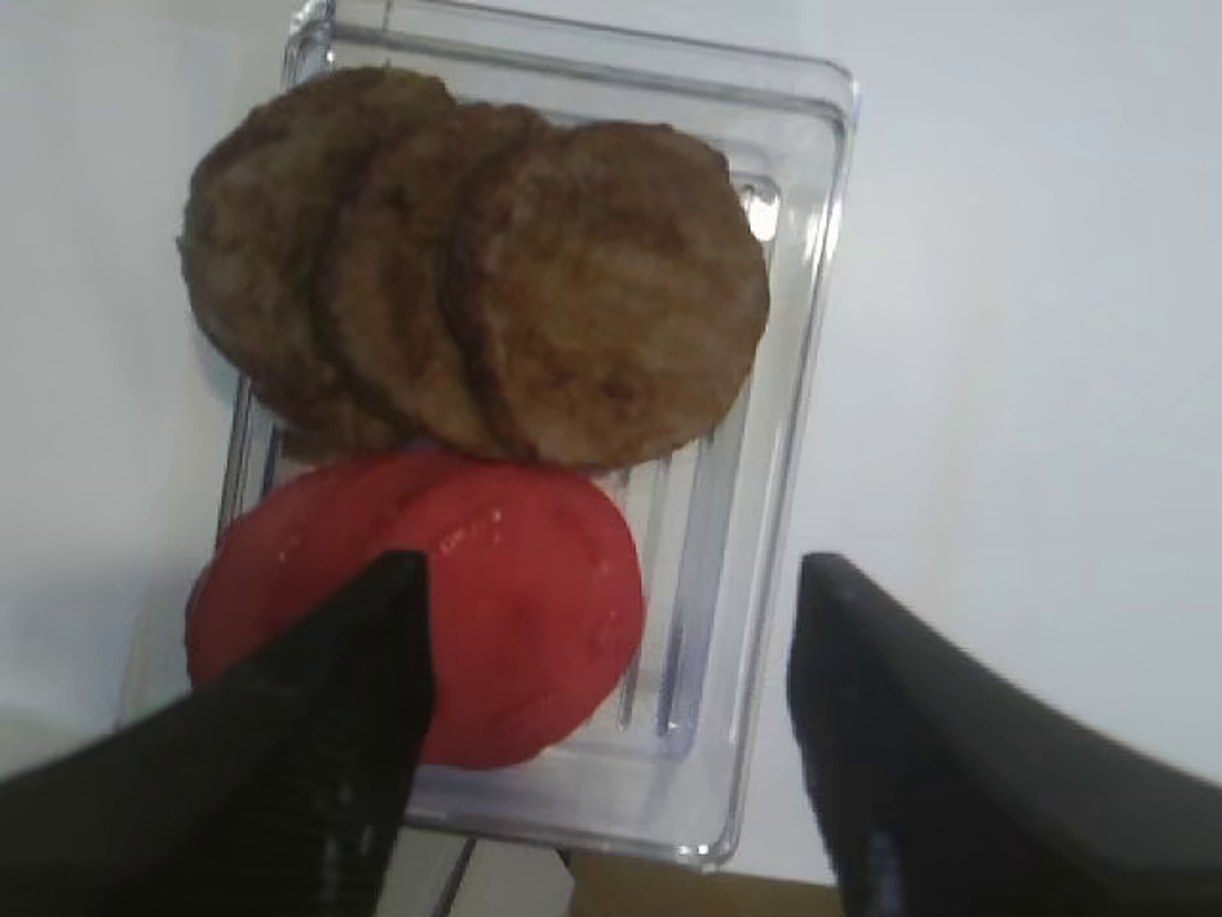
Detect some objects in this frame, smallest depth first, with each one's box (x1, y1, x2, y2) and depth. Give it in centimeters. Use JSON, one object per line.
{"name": "brown meat patty", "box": [179, 69, 453, 449], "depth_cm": 20.1}
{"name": "brown meat patty", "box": [317, 105, 550, 458], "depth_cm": 21.0}
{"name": "red tomato slice", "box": [187, 451, 470, 684], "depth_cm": 21.8}
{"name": "brown meat patty", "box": [445, 124, 769, 468], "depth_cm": 23.0}
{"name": "red tomato slice", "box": [378, 466, 645, 768], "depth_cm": 24.5}
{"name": "clear plastic tray", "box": [220, 0, 855, 865], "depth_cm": 27.3}

